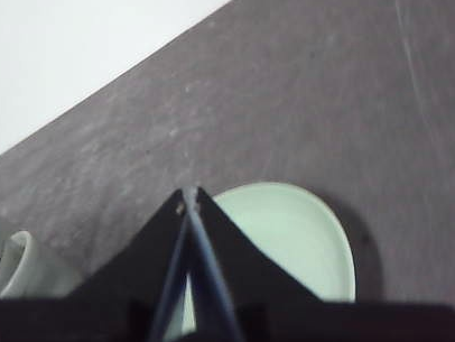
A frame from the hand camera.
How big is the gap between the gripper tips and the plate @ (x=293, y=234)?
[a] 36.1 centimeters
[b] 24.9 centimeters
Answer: [b] 24.9 centimeters
